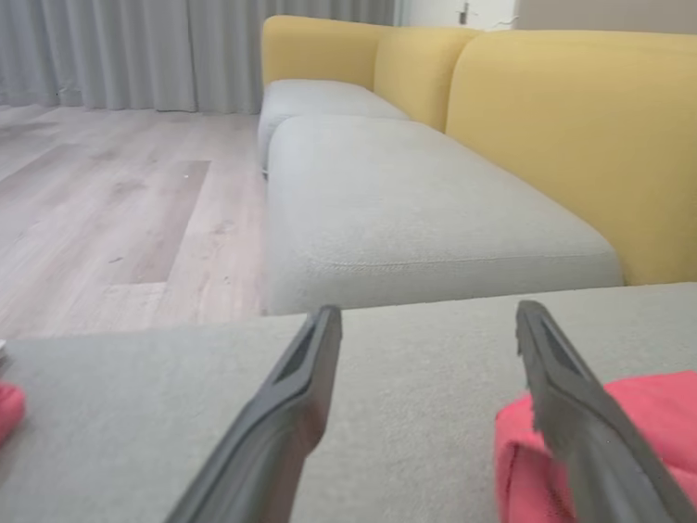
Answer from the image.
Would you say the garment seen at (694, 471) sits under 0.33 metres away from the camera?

Yes.

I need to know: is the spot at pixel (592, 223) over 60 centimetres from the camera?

Yes.

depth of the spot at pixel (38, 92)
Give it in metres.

3.376 metres.

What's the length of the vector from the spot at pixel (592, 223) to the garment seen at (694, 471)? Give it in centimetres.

76.2 centimetres.

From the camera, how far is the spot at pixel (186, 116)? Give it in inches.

131.8 inches.

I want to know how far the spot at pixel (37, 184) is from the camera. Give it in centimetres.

189.9 centimetres.

